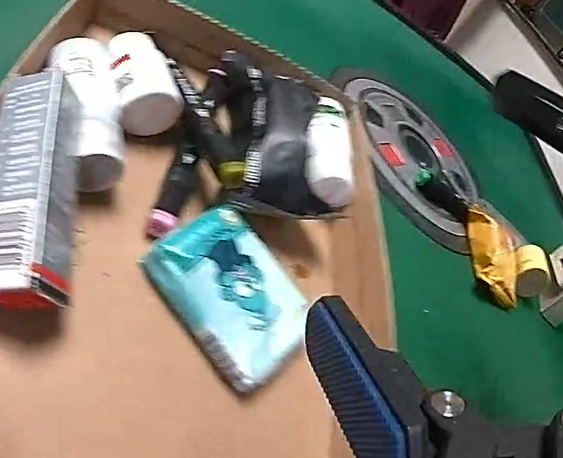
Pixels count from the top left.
- the surface at 61,247 camera distance (inches): 6.2
- viewer distance to the surface at 216,50 (inches): 12.5
- depth of the surface at 525,263 (inches): 17.3
- the surface at 4,395 depth estimate (inches): 5.7
- camera range to the surface at 413,59 (inches): 26.4
- distance from camera to the surface at 164,232 (inches): 8.5
- Distance (the surface at 4,395, the surface at 525,263) (inches): 17.5
- the surface at 294,169 range from camera (inches): 10.3
